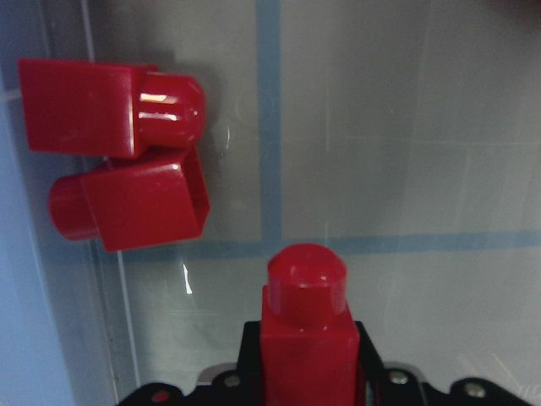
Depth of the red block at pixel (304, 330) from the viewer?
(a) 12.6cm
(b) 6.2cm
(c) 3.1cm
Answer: (a) 12.6cm
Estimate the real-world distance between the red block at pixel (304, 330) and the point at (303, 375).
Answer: 1.5cm.
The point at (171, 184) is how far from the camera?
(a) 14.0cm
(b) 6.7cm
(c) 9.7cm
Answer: (a) 14.0cm
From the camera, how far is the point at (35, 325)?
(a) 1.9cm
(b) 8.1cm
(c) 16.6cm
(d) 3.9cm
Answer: (c) 16.6cm
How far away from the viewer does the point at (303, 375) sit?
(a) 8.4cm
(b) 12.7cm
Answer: (b) 12.7cm
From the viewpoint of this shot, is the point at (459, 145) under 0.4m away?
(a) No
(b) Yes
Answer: (b) Yes
